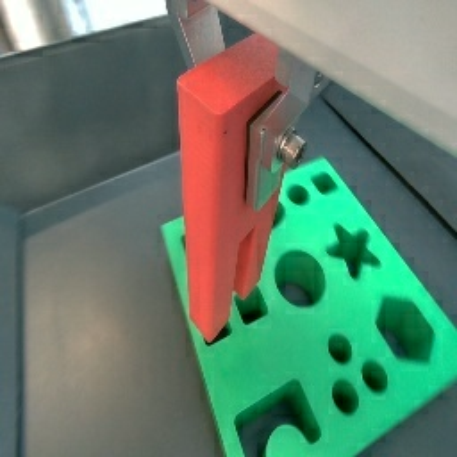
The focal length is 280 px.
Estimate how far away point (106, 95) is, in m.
0.377
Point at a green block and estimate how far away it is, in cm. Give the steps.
Position in the image: (338, 341)
Opposite edges: (200, 364), (412, 275)
Size in pixels = √((412 - 200)² + (364 - 275)²) = 230 px
Real size ≈ 22.5 cm
Depth = focal length × real size / size in pixels = 280 × 22.5 / 230 = 27.4 cm
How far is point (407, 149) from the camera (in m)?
0.413
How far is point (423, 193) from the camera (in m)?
0.397
